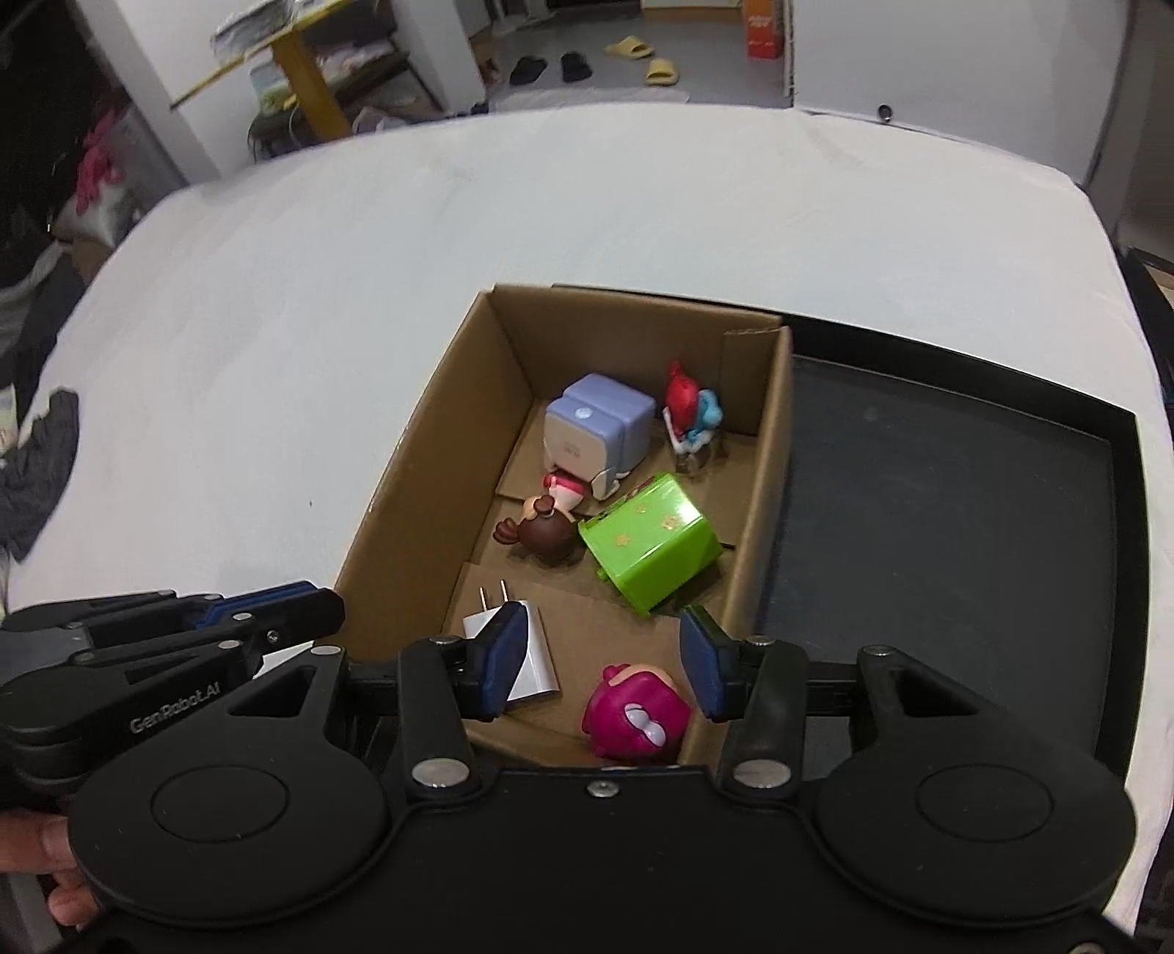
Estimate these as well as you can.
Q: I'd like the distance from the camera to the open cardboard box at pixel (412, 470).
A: around 9.4 inches
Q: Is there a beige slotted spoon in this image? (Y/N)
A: N
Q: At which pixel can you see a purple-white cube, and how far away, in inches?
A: (599, 430), 10.5 inches
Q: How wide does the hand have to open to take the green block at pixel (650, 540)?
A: around 2.0 inches
